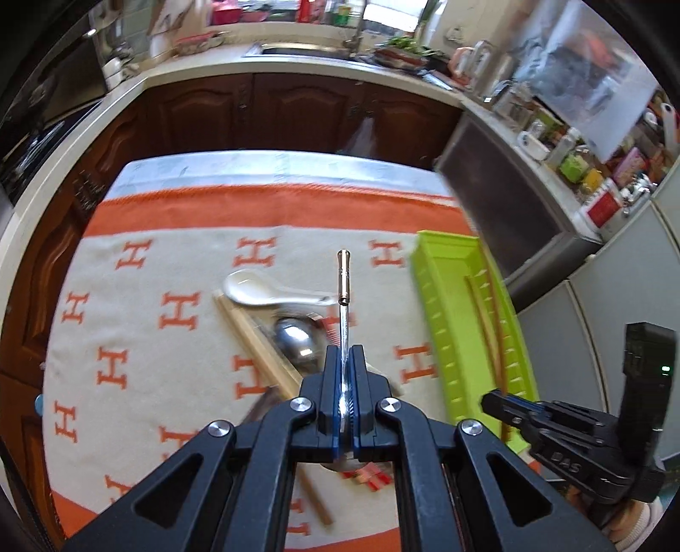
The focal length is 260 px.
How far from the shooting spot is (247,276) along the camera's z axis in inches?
11.03

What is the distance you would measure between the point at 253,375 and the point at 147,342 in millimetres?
128

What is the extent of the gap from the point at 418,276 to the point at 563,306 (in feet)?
1.64

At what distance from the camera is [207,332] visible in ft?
0.81

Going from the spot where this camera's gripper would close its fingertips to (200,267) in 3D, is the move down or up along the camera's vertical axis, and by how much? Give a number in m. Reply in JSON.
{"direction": "up", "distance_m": 0.060}

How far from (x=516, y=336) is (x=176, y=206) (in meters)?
0.50

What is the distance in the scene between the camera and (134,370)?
0.669 feet

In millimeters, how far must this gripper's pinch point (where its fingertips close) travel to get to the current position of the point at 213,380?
165

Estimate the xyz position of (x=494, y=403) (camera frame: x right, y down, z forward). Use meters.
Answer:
(0.122, 0.090, 0.164)

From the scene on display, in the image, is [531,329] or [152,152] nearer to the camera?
[531,329]

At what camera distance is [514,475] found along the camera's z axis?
0.04 m

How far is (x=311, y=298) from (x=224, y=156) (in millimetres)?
334

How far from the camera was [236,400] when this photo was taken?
22.1 centimetres

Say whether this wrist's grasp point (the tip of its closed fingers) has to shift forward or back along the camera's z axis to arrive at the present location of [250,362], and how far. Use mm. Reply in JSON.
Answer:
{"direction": "forward", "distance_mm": 113}

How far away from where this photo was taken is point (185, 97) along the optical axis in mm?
534

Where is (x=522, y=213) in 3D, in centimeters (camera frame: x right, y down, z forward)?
(52.4, -21.1, 58.6)

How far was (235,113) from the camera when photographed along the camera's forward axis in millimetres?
643

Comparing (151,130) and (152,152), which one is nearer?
(151,130)

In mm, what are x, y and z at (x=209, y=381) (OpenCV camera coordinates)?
(-127, 92, 223)

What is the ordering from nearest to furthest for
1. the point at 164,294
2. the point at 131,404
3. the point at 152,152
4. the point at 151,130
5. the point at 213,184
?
the point at 131,404
the point at 164,294
the point at 213,184
the point at 151,130
the point at 152,152

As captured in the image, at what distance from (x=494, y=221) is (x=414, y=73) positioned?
66.7 centimetres

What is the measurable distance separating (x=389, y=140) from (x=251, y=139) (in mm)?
500

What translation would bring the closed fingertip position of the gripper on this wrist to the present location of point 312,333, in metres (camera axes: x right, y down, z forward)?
(-0.026, 0.013, 0.135)

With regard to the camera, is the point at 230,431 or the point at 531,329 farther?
the point at 531,329

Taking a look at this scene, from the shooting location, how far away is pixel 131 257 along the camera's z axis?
0.862ft

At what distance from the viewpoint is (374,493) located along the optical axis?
19.8cm

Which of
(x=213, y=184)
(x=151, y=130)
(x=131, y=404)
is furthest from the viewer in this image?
(x=151, y=130)
